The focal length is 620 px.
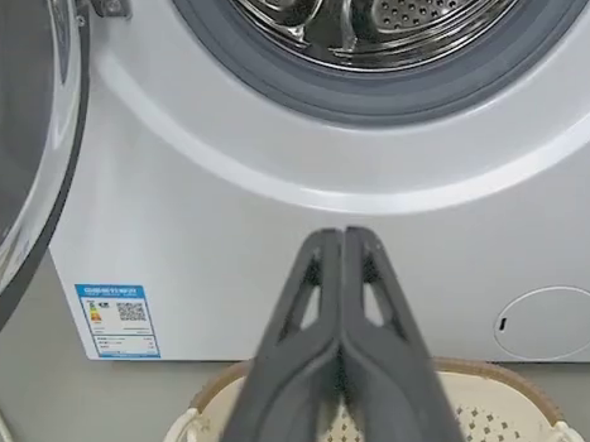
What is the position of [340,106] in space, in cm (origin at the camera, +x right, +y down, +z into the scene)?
(3.8, -9.6, 51.7)

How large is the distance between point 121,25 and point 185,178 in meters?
0.134

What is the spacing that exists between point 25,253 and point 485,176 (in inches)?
14.64

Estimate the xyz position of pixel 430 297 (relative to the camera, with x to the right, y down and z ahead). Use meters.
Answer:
(0.134, 0.077, 0.610)

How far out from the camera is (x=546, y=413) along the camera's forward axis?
18.50 inches

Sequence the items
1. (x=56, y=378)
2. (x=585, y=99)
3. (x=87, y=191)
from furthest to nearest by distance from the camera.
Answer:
(x=56, y=378), (x=87, y=191), (x=585, y=99)

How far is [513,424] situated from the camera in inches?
19.98

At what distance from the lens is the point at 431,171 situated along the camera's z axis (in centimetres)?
54.1

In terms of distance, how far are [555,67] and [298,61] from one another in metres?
0.210

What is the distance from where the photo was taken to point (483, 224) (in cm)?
55.2

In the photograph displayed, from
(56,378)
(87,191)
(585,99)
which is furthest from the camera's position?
(56,378)

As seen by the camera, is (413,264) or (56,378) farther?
(56,378)

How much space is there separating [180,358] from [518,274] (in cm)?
37.0

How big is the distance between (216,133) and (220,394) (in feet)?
0.720

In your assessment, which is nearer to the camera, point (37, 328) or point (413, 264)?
point (413, 264)

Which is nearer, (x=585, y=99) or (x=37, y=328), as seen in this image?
(x=585, y=99)

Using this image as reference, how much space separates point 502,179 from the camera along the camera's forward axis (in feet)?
1.732

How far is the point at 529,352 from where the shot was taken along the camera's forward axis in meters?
0.654

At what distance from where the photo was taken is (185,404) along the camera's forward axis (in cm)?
68.0

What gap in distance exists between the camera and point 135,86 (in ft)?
1.697

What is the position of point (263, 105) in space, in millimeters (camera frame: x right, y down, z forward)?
(-27, -97, 522)

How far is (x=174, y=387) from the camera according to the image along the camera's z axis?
0.701 m

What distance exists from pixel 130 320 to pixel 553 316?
438 millimetres
